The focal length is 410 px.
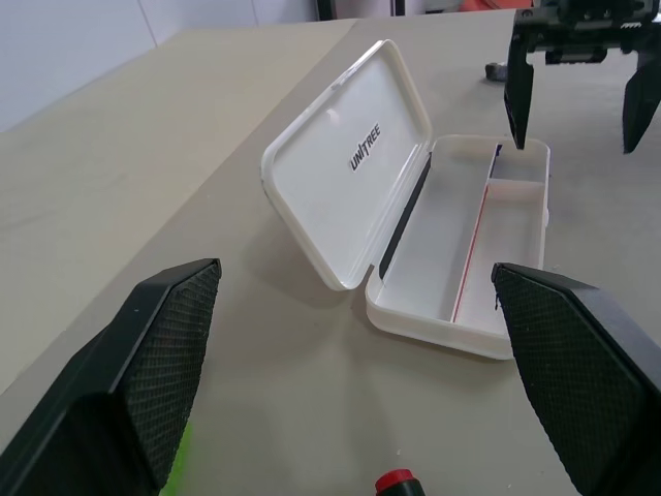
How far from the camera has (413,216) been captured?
0.29 metres

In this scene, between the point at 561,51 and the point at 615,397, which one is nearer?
the point at 615,397

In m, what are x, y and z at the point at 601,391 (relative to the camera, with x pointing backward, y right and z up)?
(-0.063, 0.043, -0.023)

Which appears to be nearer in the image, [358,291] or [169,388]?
[169,388]

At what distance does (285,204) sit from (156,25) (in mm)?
833

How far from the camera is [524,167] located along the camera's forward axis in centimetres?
31.3

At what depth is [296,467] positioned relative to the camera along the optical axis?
7.18 inches

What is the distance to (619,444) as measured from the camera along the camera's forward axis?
61mm

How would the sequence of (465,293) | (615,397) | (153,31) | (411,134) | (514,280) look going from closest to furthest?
(615,397) → (514,280) → (465,293) → (411,134) → (153,31)

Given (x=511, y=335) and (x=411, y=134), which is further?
(x=411, y=134)

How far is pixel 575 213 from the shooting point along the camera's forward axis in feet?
0.89

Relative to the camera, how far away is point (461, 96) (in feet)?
1.46

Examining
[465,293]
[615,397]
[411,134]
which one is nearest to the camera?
[615,397]

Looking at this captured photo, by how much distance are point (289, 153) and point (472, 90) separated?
1.083ft

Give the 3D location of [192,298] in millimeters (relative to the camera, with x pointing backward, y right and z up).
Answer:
(-83, -28, -10)

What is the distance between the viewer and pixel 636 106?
0.854 ft

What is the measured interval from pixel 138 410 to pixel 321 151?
186 mm

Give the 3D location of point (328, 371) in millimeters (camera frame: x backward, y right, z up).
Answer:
(-216, 0, -65)

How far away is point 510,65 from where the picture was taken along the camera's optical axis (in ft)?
0.94

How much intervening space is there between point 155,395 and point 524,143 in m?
0.31

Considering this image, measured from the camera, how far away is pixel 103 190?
0.44 meters

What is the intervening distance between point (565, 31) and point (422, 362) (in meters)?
0.23

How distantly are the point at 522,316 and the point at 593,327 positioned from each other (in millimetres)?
22
